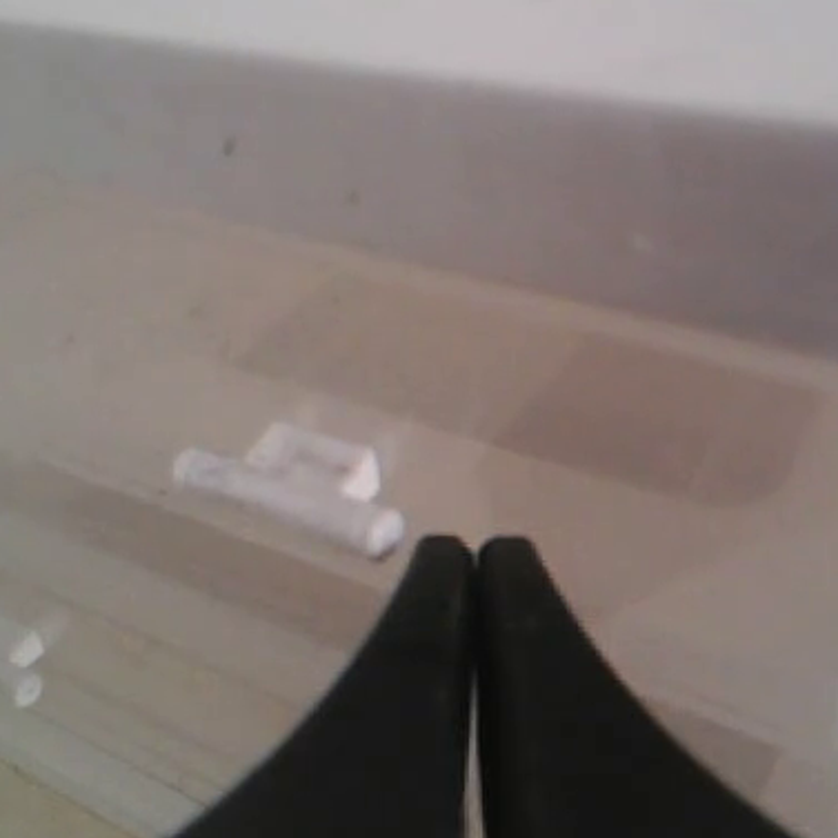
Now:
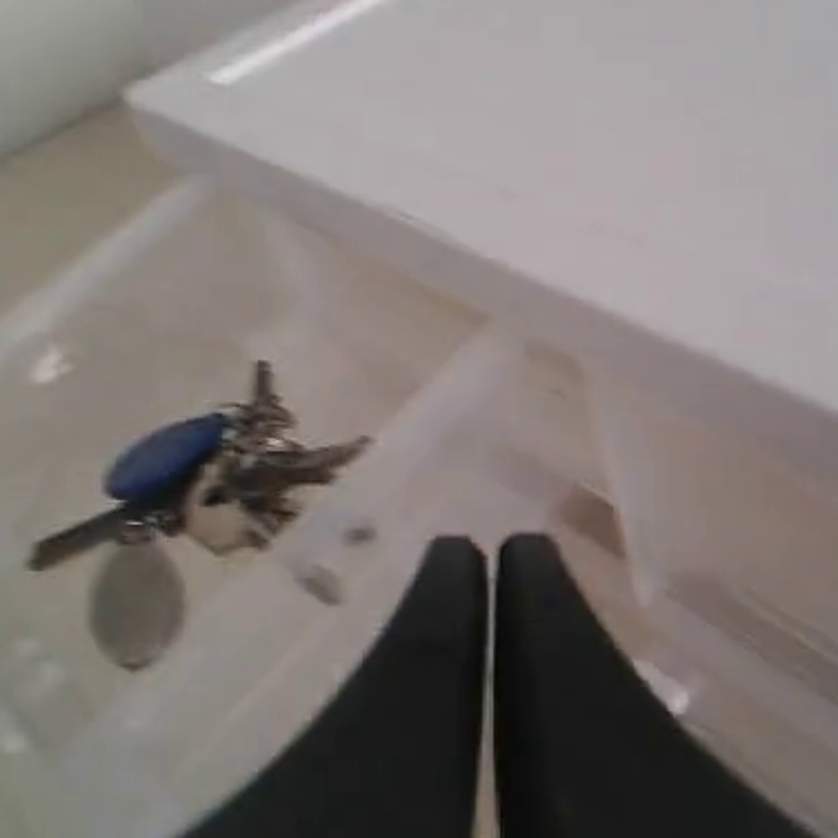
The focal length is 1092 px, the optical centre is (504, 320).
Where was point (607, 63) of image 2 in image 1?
out of view
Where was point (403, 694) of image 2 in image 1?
on the gripper
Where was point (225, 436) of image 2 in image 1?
out of view
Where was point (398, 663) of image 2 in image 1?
on the gripper
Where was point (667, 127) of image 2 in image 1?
out of view
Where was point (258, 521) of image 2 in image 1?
out of view
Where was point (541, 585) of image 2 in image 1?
on the gripper
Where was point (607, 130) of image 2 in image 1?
out of view
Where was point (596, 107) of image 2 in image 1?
out of view
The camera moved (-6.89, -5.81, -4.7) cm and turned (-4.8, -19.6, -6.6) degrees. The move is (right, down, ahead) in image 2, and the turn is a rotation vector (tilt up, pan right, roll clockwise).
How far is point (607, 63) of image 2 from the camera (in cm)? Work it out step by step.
Match in image 1: out of view, so can't triangulate
Depth by eye ≈ 26.2 cm
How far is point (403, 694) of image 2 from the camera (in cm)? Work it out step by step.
Match in image 1: it moves with the camera, so can't triangulate
Depth by eye ≈ 8.3 cm
